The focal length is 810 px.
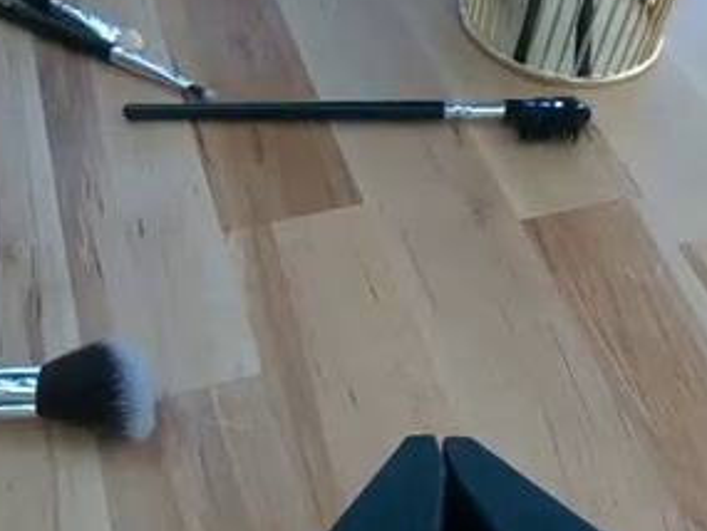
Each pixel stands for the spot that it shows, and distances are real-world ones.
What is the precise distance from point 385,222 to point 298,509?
93mm

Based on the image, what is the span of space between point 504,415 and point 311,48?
6.03 inches

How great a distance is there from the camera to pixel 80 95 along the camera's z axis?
26.8 cm

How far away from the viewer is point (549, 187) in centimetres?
25.4

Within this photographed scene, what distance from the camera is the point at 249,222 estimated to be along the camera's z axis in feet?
0.783

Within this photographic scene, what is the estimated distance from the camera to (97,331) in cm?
21.2

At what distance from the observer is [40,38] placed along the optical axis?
0.285 metres

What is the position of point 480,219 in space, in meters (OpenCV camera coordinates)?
(0.039, -0.013, 0.245)

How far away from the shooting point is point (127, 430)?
7.52 inches

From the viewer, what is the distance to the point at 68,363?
7.69 inches

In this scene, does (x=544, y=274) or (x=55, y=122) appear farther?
(x=55, y=122)

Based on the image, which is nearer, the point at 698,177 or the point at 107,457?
the point at 107,457

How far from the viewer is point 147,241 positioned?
0.761 feet

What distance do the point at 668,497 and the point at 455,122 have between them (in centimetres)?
13.8

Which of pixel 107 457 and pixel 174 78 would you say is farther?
pixel 174 78

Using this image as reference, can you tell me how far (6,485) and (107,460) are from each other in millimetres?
23

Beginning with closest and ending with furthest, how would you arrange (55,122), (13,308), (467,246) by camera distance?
(13,308) → (467,246) → (55,122)

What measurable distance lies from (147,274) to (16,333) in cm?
3.7

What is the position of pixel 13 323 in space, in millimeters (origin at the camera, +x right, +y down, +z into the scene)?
(-89, 16, 213)

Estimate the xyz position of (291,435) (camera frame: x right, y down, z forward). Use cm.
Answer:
(-1.5, 4.2, 19.7)

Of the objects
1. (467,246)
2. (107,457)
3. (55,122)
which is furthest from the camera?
(55,122)

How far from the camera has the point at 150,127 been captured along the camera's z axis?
0.857 ft
